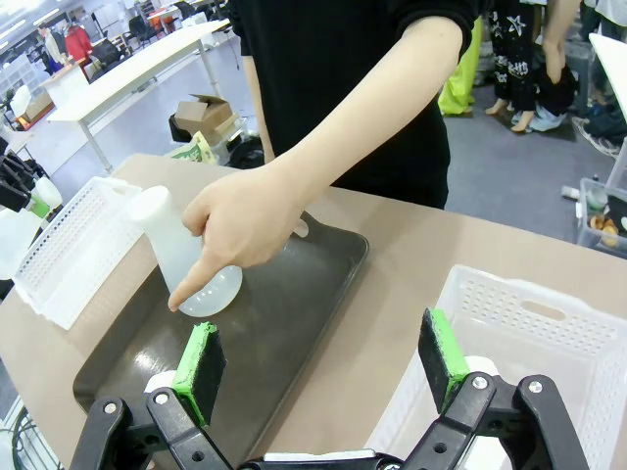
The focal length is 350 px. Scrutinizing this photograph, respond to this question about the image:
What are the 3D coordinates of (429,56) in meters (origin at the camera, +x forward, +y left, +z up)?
(0.325, -0.121, 0.198)

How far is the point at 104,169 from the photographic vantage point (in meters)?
2.790

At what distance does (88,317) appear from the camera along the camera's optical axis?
0.504 metres

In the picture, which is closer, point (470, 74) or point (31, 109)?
point (470, 74)

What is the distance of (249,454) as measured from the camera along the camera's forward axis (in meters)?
0.330

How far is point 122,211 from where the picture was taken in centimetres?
60.4

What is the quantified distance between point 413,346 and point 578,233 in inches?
57.33

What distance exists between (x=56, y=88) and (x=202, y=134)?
3997 millimetres

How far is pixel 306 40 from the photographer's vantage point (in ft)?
1.460

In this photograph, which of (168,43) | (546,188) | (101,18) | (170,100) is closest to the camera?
(546,188)

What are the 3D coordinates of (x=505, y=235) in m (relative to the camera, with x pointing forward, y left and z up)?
(0.439, -0.261, 0.012)

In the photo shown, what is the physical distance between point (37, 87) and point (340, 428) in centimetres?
658.1

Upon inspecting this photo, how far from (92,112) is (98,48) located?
4.260 meters

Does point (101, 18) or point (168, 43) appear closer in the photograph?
point (168, 43)

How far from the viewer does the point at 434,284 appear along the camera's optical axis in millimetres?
421

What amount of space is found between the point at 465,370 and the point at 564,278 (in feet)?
1.290

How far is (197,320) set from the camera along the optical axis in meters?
0.458

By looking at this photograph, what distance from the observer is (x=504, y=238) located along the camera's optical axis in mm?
437

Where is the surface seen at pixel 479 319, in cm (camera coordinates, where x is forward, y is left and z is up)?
(37.3, -19.0, -8.7)

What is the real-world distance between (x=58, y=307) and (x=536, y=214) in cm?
180.2

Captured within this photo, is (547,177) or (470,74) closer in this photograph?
(547,177)

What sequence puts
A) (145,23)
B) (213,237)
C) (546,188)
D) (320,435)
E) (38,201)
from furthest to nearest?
(145,23)
(546,188)
(38,201)
(320,435)
(213,237)

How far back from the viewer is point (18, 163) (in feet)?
1.300
